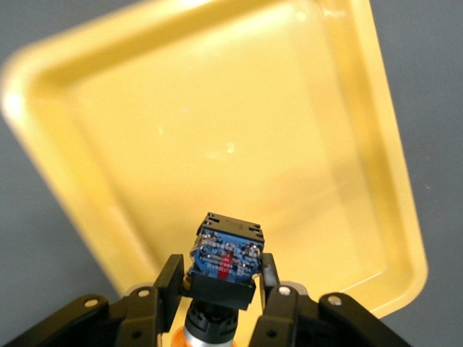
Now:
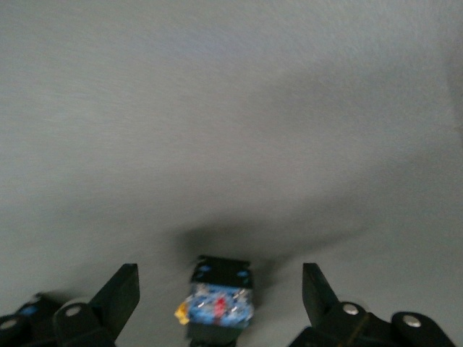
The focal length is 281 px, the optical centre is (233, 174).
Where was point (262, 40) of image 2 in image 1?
out of view
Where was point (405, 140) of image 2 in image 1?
out of view
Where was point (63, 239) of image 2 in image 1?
out of view
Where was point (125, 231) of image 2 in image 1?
out of view
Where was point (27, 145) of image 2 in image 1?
out of view
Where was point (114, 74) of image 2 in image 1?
out of view
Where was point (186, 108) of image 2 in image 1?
out of view
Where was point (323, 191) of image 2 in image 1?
out of view
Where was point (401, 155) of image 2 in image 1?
out of view
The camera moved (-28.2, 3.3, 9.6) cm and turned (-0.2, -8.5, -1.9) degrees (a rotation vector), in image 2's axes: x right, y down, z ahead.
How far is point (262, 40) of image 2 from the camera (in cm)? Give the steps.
Same point in image 1: out of view, so can't triangulate
Depth by eye ≈ 14.8 cm
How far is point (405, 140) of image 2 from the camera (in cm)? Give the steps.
Same point in image 1: out of view, so can't triangulate
Depth by eye ≈ 16.1 cm
